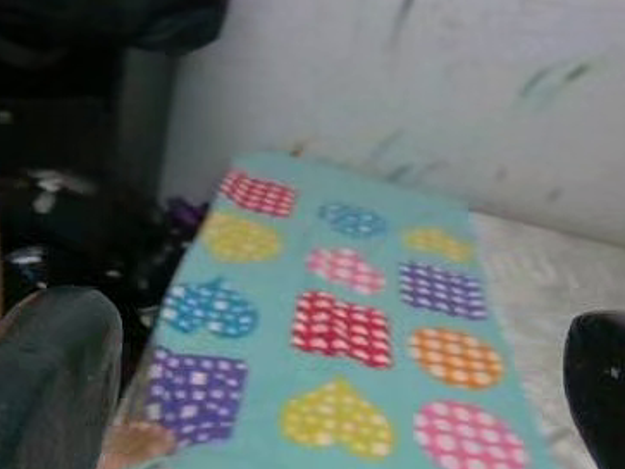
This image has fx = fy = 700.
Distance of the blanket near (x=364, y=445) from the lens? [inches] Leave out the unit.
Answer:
28.0
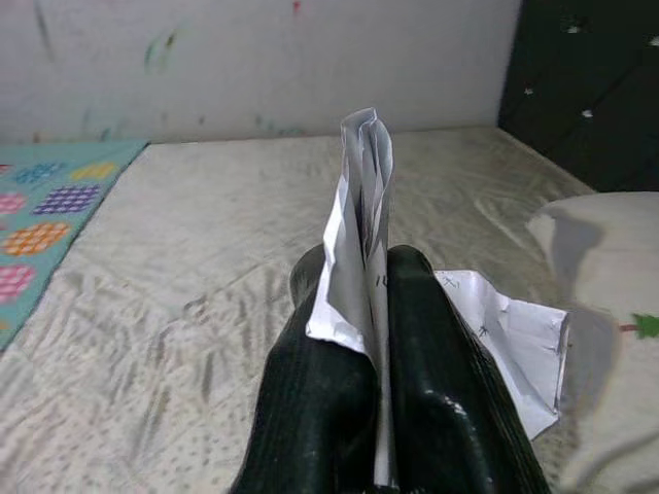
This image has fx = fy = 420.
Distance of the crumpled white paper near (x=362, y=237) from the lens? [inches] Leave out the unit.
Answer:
3.3
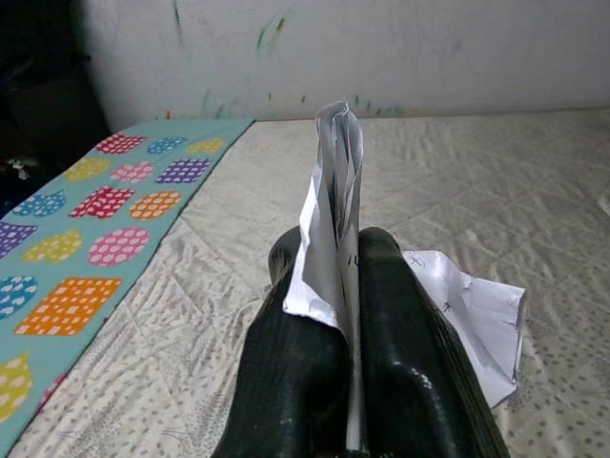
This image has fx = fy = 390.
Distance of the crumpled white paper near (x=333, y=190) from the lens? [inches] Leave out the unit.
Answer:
3.4
